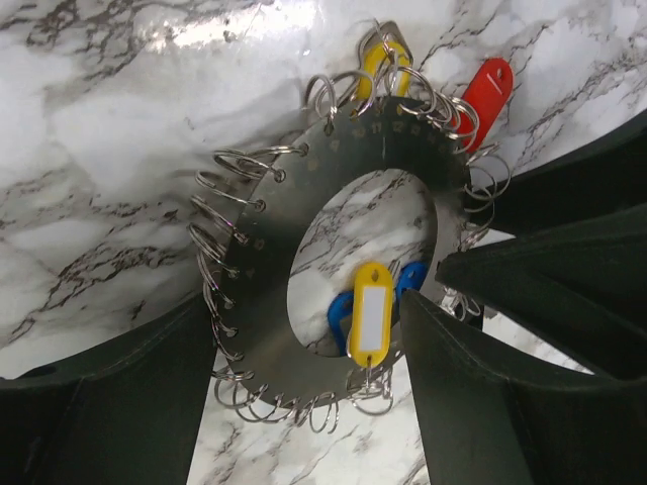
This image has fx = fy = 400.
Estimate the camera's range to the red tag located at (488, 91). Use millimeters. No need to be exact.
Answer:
~188 mm.
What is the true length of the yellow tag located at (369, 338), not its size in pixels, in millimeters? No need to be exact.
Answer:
~51 mm.
